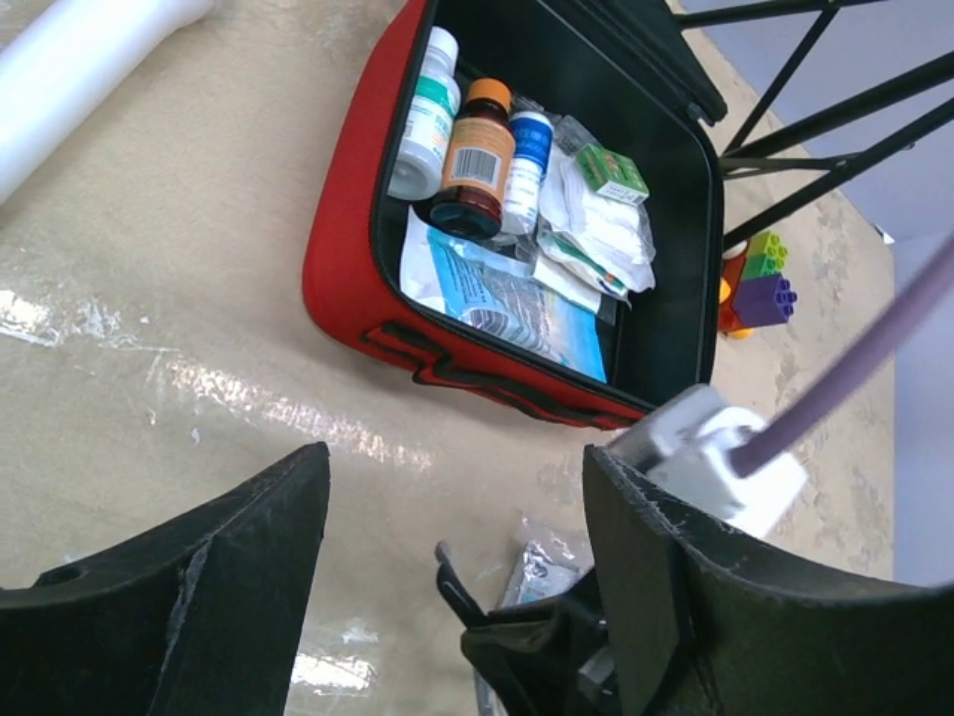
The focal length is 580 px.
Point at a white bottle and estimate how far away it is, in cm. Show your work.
Position in the image: (415, 179)
Endpoints: (410, 200), (454, 38)
Size in pixels = √((454 − 410)² + (200 − 38)²) = 168 px
Actual size ≈ 10.3 cm
Distance from the camera = focal length × actual size / size in pixels = 580 × 10.3 / 168 = 35.6 cm
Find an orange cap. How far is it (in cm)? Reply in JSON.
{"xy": [495, 90], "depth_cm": 36.5}
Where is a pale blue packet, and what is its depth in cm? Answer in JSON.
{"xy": [479, 287], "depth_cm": 34.4}
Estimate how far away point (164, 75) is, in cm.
28.8
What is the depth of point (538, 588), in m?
0.37
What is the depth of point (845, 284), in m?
0.75
